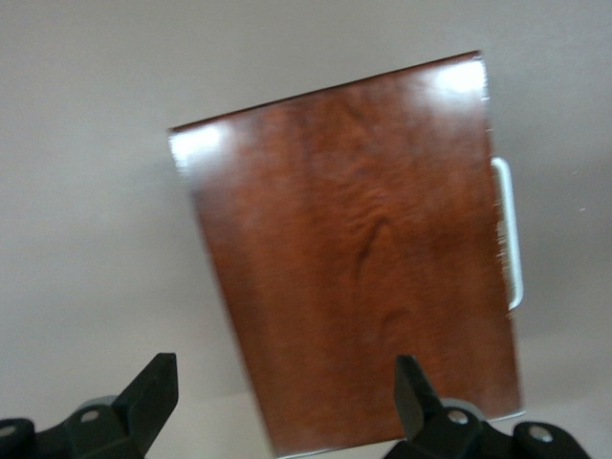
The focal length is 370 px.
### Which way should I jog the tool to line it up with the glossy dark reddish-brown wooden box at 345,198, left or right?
right

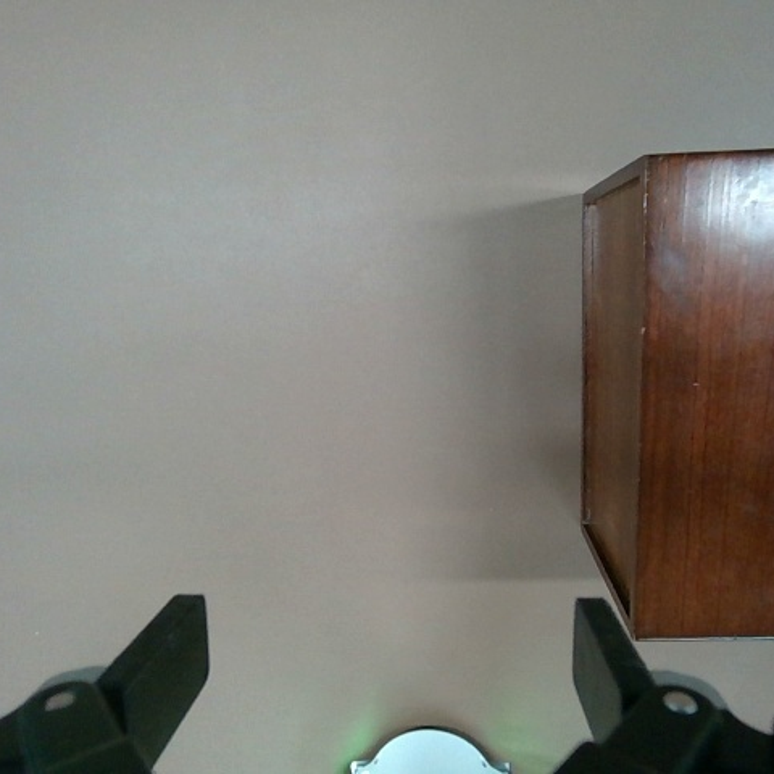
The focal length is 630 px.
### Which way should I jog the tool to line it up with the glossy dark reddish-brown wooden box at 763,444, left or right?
right

